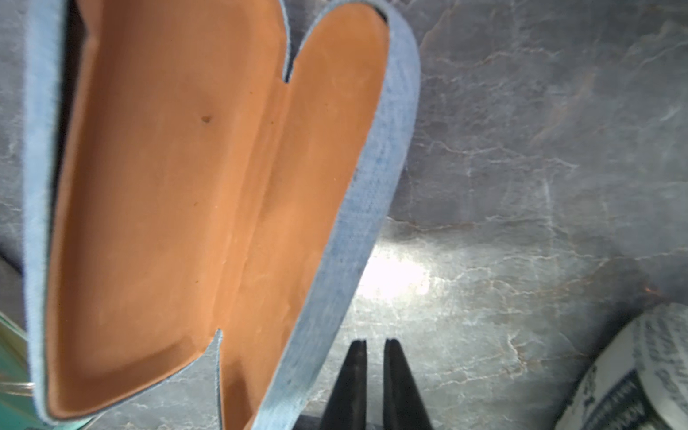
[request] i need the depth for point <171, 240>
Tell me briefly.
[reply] 0.109 meters.
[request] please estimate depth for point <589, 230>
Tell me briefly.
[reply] The camera is 0.105 meters from point <589, 230>.
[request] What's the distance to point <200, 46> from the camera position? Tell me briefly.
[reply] Close to 0.091 meters.
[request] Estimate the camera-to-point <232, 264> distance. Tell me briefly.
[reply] Somewhere near 0.122 meters.
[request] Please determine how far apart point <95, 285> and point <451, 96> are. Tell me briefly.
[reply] About 0.122 meters apart.
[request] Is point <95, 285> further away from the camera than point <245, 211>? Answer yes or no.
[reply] No
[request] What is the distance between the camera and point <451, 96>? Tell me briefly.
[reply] Roughly 0.098 meters from the viewpoint.
